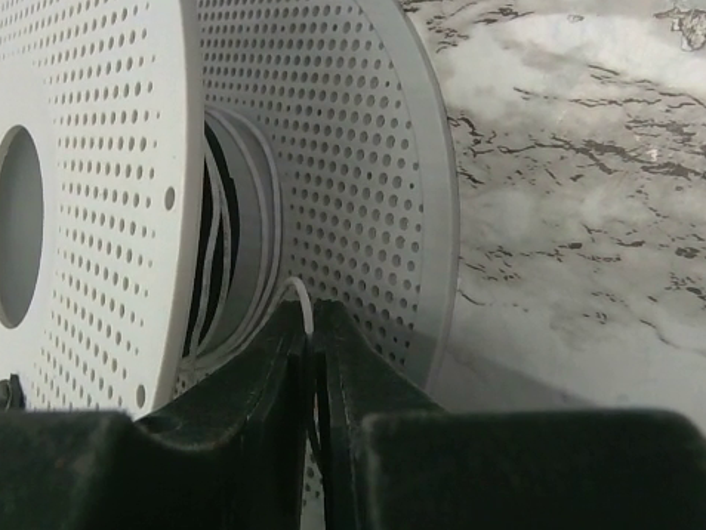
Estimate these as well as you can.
Estimate the depth separation of the spot at pixel [302, 293] relative to the spot at pixel [671, 191]. Answer in centimetres. Just the number. -> 5.6
Work out how far the spot at pixel [471, 253] is from the camera's viewpoint. Answer in centimetres. Just the number. -> 13.0
Give me the range from the camera to the spool at [85, 59]. Answer in centimetres. Just the number. -> 11.7
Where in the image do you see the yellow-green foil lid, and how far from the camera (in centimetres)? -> can't see any yellow-green foil lid
